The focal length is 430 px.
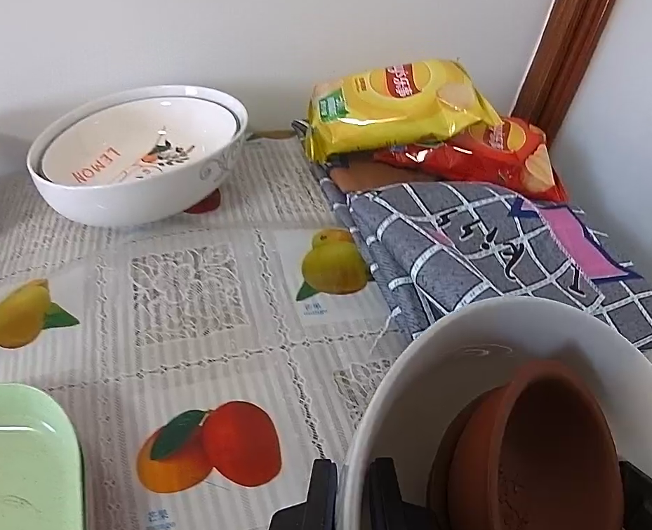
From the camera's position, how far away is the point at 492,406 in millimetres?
91

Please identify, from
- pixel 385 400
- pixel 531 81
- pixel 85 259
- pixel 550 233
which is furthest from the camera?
pixel 531 81

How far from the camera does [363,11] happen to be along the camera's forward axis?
449 millimetres

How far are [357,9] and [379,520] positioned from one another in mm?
515

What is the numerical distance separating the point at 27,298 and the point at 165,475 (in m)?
0.179

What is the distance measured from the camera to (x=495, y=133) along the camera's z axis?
0.442m

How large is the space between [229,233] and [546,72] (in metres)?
0.506

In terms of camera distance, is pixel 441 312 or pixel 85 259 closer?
pixel 441 312

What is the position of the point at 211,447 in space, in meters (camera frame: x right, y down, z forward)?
(-0.066, 0.100, 0.223)

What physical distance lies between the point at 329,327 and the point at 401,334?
0.052 meters

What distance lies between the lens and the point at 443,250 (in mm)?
284

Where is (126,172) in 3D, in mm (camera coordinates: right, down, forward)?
(-191, -98, 383)

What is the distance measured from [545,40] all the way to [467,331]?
60.8 centimetres

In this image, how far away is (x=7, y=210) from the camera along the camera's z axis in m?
0.354

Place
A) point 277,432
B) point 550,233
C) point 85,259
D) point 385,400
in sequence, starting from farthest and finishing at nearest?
1. point 550,233
2. point 85,259
3. point 277,432
4. point 385,400

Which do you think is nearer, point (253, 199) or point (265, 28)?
point (253, 199)

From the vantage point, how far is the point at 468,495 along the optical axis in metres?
0.080

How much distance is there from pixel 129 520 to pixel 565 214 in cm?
44.6

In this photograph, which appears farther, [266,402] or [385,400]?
[266,402]

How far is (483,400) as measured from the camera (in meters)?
0.097

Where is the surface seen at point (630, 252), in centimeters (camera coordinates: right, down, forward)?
(40.6, -4.0, 48.2)

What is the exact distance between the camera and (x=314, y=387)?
260 mm

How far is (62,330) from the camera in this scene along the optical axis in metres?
0.263
